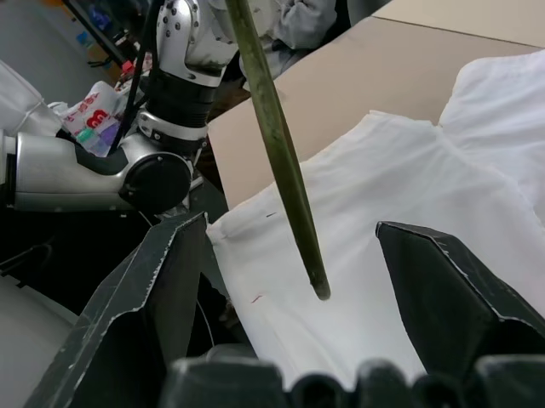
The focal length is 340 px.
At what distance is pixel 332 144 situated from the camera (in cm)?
41.6

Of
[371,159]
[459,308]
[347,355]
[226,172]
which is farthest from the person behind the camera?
[226,172]

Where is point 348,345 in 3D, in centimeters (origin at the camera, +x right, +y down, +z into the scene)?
(6.0, 10.6, 24.8)

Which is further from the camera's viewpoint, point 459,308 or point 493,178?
point 493,178

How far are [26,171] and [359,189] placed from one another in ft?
0.97

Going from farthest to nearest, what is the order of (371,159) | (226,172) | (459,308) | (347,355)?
(226,172), (371,159), (347,355), (459,308)

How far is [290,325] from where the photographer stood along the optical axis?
0.928 feet

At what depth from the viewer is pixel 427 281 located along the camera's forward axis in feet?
0.25

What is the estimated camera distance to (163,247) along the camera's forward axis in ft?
0.23

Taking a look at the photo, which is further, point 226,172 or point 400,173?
point 226,172

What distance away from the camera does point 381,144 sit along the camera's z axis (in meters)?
0.37

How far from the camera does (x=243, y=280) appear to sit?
337 millimetres

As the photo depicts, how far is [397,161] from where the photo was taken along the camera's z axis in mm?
344

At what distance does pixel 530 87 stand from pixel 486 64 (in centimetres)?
7.5

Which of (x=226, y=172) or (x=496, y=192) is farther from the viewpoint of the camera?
(x=226, y=172)

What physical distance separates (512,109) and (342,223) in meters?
0.18

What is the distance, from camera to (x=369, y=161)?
1.198ft

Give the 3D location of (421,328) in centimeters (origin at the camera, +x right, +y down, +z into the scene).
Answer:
(3.6, 3.0, 7.8)

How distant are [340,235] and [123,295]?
0.28 m

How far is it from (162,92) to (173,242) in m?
0.25

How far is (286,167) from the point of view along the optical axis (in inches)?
2.96

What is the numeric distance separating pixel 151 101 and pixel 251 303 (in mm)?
203

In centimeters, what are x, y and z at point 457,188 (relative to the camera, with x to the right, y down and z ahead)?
(16.1, -1.2, 28.4)
